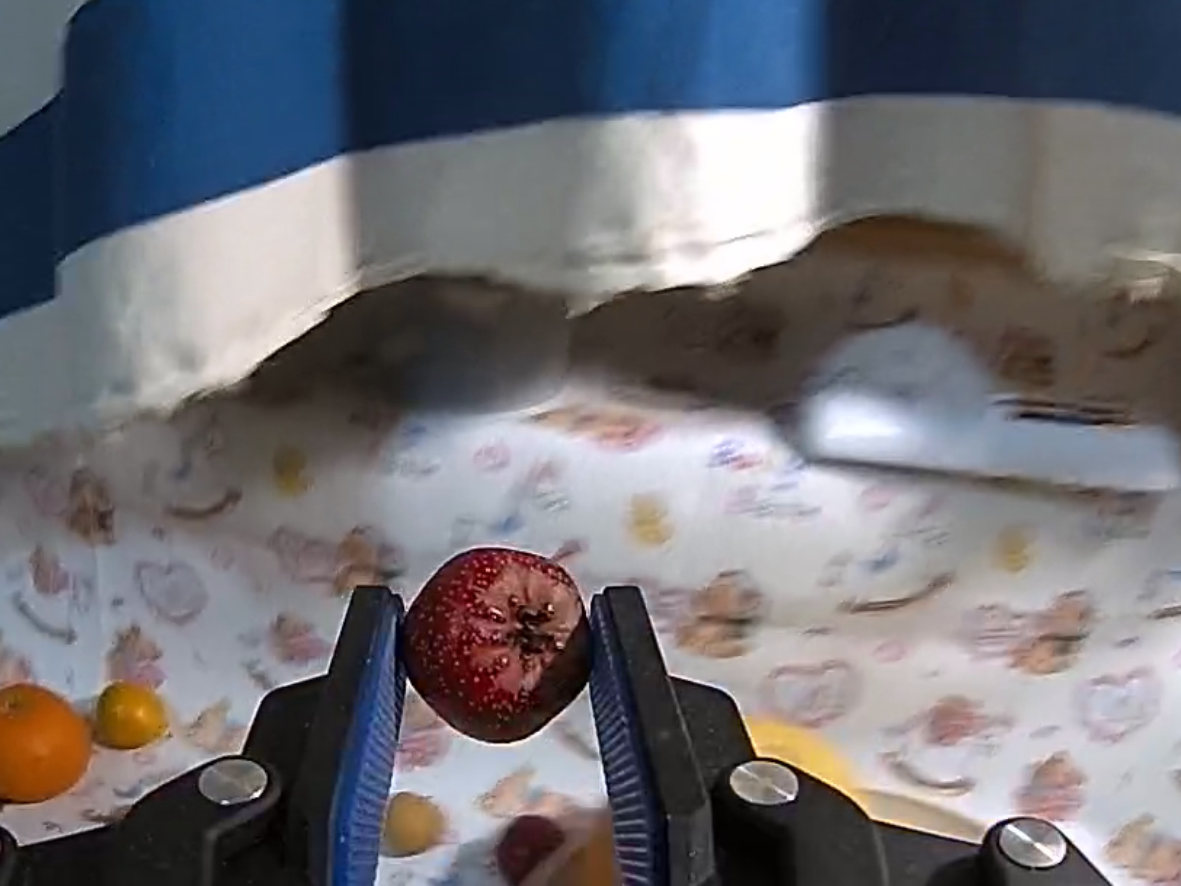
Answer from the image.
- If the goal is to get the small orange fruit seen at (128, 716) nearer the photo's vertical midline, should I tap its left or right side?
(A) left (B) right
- A
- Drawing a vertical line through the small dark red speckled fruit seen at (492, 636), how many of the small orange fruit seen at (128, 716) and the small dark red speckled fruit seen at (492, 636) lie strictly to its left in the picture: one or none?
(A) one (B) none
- A
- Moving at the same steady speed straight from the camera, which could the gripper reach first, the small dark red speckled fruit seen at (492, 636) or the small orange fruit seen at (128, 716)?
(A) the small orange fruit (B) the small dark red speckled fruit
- B
